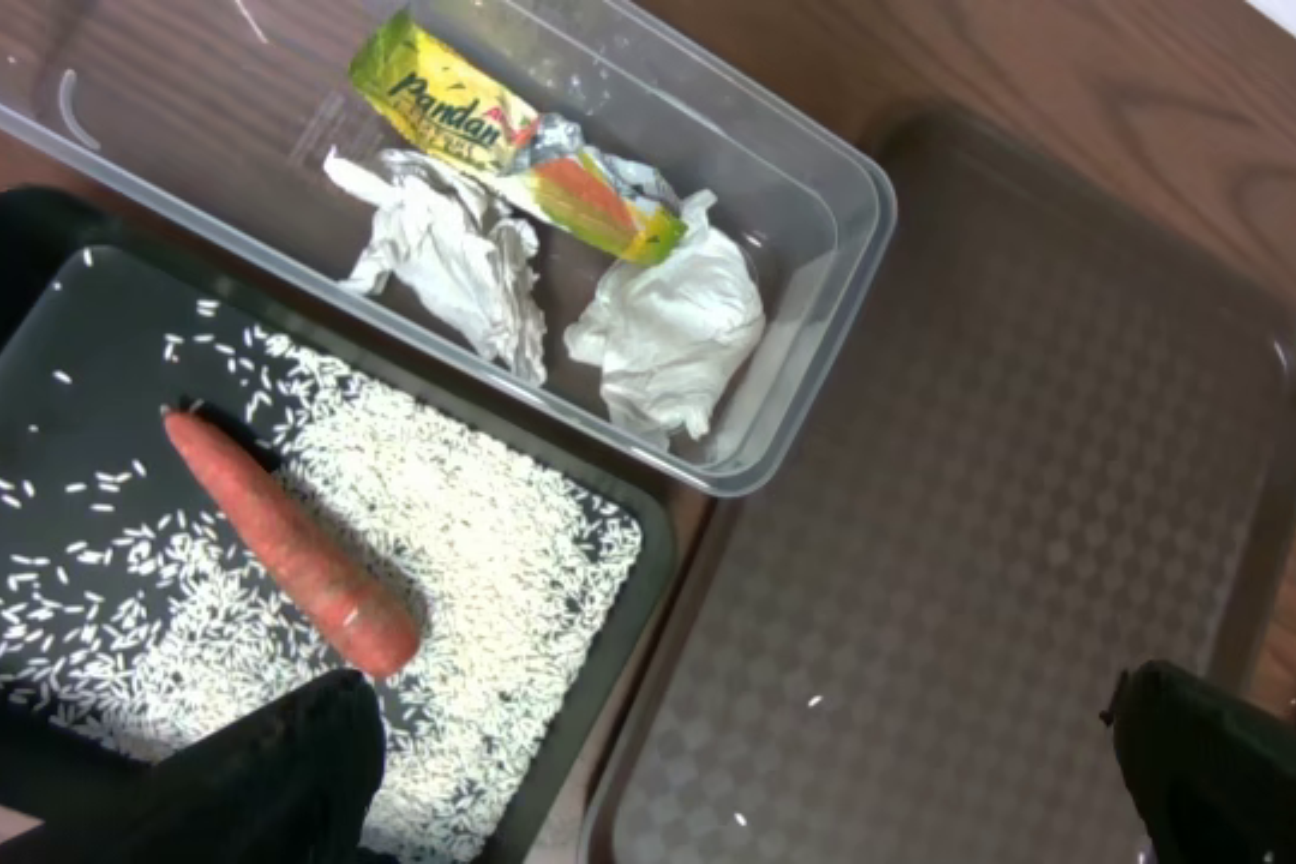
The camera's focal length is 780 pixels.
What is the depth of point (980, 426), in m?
0.39
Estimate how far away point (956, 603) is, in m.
0.38
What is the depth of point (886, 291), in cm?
38.2
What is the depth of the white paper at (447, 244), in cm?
31.2
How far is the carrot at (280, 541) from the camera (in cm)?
29.2
